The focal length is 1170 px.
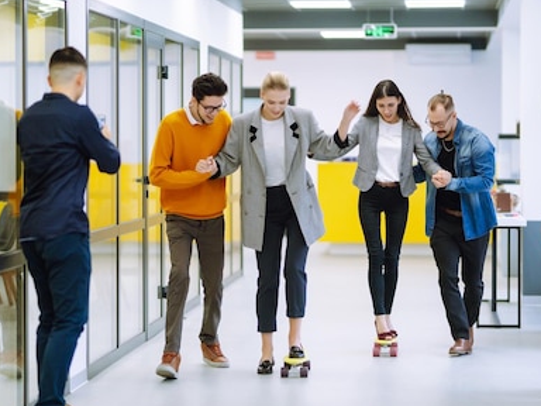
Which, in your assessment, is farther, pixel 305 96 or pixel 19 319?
pixel 305 96

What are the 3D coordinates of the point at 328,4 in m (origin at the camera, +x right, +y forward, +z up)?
(0.73, 14.53, 2.47)

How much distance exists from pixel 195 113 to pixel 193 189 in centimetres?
43

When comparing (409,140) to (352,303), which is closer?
(409,140)

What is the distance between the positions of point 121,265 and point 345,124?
187 centimetres

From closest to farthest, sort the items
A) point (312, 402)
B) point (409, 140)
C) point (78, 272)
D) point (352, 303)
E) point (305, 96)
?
point (78, 272) → point (312, 402) → point (409, 140) → point (352, 303) → point (305, 96)

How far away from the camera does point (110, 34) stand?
23.4 feet

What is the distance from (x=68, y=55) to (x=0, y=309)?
1194mm

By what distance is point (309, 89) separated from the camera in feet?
65.4

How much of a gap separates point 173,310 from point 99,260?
0.64 metres

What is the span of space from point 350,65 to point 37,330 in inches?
591

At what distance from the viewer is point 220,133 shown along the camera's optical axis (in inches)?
259

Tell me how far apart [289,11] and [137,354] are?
28.2 ft

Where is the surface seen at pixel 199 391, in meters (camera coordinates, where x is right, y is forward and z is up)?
(-0.38, 6.27, -1.01)

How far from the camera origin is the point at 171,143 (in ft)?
21.3

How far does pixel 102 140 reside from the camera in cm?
502

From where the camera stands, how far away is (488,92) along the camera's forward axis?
19.4 metres

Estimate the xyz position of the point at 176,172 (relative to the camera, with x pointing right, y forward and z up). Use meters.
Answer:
(-0.52, 6.40, 0.17)

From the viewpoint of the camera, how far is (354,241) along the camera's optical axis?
48.3ft

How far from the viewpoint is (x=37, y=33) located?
224 inches

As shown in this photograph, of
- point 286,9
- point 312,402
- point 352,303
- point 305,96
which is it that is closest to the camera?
point 312,402

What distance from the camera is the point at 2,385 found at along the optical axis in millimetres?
5318

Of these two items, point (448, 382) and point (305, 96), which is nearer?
point (448, 382)
